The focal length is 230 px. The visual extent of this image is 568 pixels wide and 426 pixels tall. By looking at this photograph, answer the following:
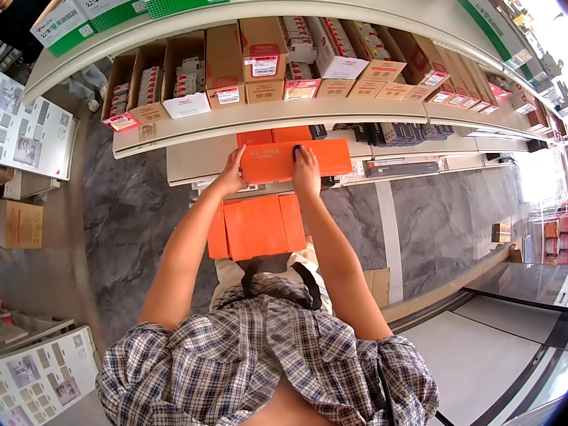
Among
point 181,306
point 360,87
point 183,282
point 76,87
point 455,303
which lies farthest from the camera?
point 455,303

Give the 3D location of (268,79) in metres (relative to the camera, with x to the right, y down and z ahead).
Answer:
(-0.029, -0.274, 0.410)

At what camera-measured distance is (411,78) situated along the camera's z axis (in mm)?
475

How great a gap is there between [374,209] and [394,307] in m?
0.793

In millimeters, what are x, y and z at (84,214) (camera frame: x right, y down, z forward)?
(-1548, 32, 1274)

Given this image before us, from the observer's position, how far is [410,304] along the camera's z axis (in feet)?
4.987

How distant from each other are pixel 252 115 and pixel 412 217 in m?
1.558

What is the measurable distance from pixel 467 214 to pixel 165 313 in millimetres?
2485

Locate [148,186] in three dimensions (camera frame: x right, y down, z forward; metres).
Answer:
(-0.935, -0.178, 1.380)

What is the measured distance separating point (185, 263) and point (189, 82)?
1.251 ft

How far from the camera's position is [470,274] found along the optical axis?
63.34 inches

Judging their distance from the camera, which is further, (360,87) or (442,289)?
(442,289)

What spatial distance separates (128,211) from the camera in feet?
4.501

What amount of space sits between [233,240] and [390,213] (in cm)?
112.6

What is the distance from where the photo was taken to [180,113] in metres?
0.458

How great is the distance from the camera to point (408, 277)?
156.6 centimetres

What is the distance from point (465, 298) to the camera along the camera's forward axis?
154.3 centimetres

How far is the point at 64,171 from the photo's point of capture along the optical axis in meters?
1.261

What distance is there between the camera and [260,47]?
0.339 m

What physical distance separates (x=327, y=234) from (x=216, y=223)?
0.917 metres

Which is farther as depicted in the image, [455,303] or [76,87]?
[455,303]

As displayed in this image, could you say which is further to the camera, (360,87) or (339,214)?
(339,214)

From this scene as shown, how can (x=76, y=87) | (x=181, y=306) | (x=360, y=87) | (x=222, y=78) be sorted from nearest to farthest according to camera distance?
(x=181, y=306), (x=222, y=78), (x=360, y=87), (x=76, y=87)
